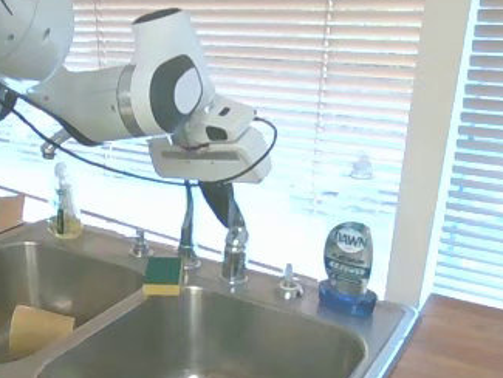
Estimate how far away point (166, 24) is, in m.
0.752
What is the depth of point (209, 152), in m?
0.876
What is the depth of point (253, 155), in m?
0.826
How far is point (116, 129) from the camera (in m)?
0.765
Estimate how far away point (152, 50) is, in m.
0.740
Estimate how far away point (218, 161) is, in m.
0.874
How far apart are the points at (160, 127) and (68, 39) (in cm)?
19.6
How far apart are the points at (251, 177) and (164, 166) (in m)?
0.156
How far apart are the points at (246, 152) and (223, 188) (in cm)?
10.1
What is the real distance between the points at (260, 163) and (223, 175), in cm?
6.8
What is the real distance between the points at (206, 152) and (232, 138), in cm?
7.6
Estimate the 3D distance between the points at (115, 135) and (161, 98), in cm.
8.9
